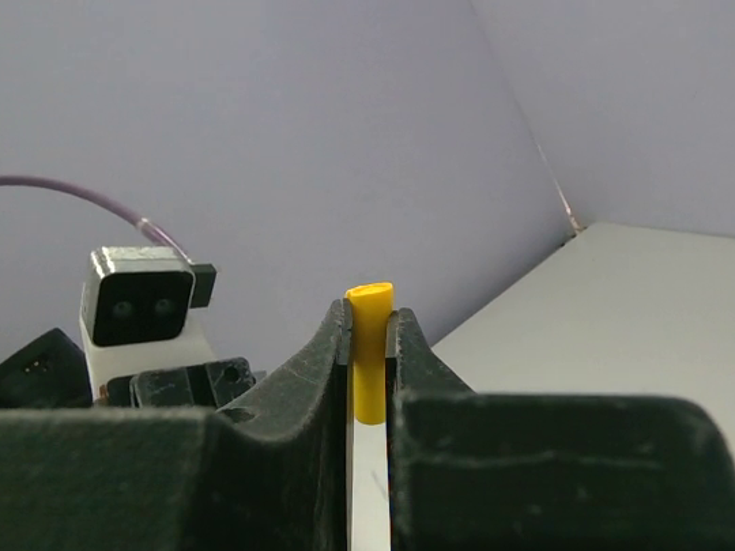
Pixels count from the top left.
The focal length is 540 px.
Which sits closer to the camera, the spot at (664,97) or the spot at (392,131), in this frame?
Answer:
The spot at (664,97)
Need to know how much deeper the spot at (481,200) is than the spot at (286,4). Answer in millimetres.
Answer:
Roughly 161 mm
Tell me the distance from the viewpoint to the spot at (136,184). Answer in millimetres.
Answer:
Roughly 704 mm
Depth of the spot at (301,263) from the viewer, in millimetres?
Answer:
Roughly 801 mm
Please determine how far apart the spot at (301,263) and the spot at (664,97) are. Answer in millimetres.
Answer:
Roughly 538 mm
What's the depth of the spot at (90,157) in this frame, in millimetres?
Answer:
Roughly 680 mm
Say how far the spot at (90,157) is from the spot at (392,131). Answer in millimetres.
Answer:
Roughly 413 mm
